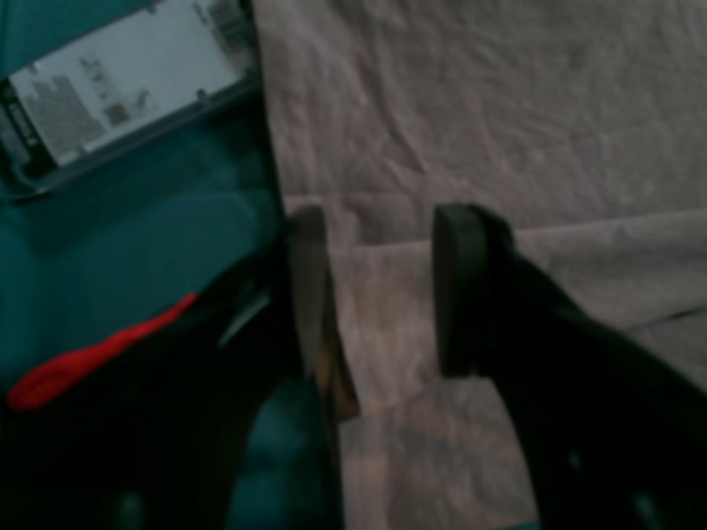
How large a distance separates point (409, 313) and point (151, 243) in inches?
4.66

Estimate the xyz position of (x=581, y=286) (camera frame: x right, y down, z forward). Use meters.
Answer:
(0.114, 0.011, 0.189)

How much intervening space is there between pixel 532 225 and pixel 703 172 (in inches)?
4.10

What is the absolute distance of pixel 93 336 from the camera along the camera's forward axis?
18.1 cm

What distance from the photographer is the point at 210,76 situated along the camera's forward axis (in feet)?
0.560

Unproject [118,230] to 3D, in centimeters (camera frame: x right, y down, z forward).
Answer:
(-10.0, -1.5, 18.4)

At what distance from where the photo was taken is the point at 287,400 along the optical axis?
0.185 metres

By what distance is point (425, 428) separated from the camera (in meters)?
0.182

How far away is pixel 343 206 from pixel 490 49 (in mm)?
113

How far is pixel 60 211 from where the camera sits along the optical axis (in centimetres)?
18.2

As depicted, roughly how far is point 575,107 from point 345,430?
19.7 centimetres

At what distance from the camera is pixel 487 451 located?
0.595 ft

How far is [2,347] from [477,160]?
222 millimetres

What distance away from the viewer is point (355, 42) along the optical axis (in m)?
0.194

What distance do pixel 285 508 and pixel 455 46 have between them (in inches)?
9.22

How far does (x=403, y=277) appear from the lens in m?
0.186

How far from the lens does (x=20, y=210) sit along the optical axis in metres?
0.179

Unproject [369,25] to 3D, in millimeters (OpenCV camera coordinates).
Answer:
(8, -117, 197)
